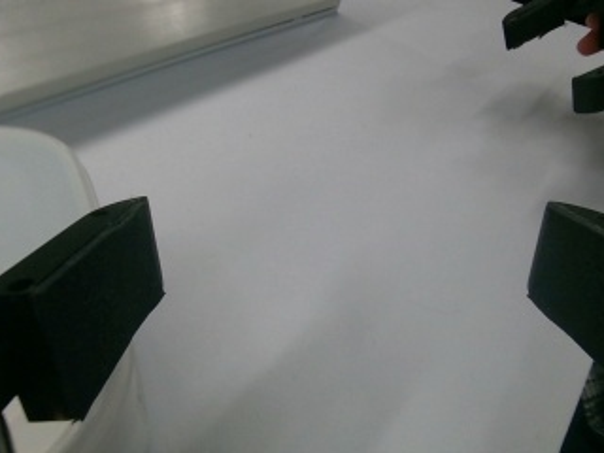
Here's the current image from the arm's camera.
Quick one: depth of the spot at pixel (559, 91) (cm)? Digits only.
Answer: 33.7
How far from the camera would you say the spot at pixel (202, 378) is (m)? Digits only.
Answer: 0.148
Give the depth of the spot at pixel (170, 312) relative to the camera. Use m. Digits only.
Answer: 0.164
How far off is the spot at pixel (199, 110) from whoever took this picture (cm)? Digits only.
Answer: 25.9
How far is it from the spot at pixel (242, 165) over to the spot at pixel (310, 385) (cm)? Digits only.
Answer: 12.7
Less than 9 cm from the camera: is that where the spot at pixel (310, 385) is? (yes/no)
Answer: No.
